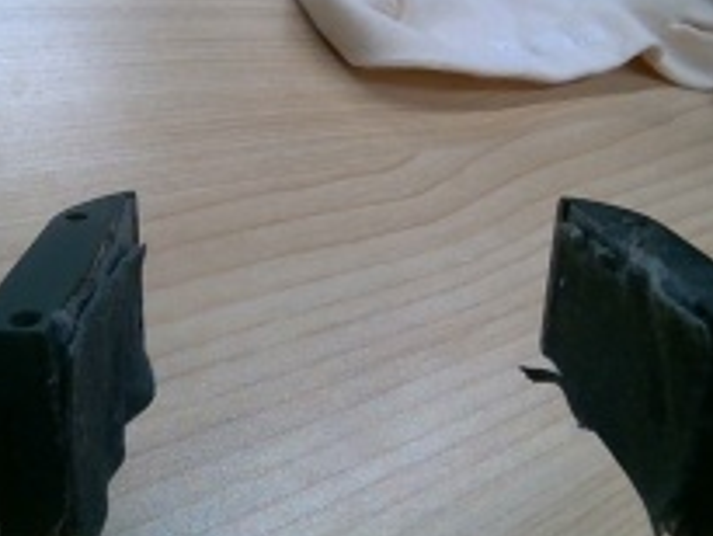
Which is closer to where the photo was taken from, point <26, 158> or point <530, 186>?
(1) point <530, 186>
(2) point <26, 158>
2
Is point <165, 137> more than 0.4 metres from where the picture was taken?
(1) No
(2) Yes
1
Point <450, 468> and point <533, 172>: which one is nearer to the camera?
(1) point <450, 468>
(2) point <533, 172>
1
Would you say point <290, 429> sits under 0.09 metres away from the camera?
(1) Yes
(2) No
2
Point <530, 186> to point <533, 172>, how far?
0.007 metres
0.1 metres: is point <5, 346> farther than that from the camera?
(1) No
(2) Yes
1
